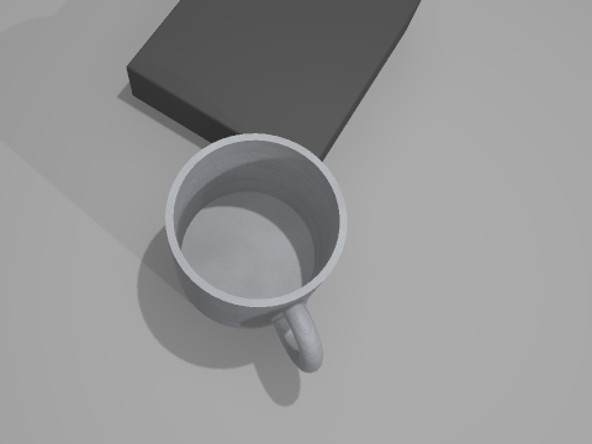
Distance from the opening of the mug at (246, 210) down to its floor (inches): 2.5
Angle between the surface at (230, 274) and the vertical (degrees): 90
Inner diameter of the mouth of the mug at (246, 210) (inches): 2.7
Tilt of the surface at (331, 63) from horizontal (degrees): 0
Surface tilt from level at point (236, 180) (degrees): 89
